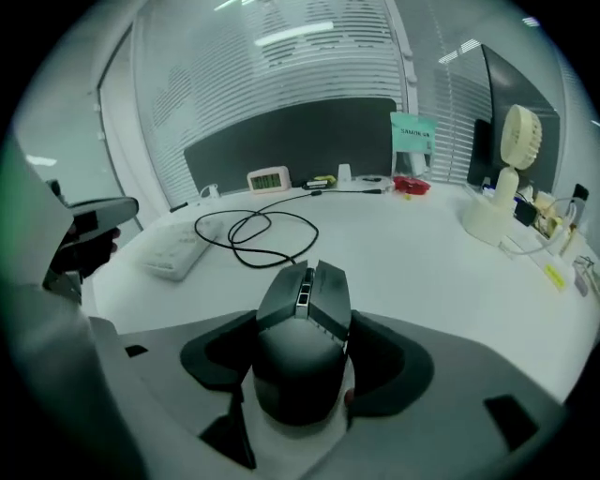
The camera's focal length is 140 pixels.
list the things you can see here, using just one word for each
mouse, cable, clock, fan, blinds
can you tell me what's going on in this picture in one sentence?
a gripper is holding a dark computer mouse over a white desk, with a tangled black cable, a small digital clock and a cream fan further back.
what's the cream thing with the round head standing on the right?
a small fan
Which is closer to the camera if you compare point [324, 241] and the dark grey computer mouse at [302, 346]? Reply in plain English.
That's the dark grey computer mouse at [302, 346].
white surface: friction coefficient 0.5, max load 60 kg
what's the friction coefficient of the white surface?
0.5
